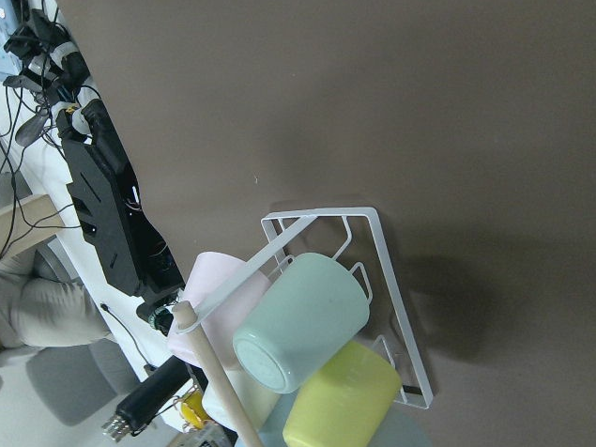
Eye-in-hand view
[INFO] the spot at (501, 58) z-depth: 270mm.
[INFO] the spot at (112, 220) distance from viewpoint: 621mm.
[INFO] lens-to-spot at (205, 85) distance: 428mm.
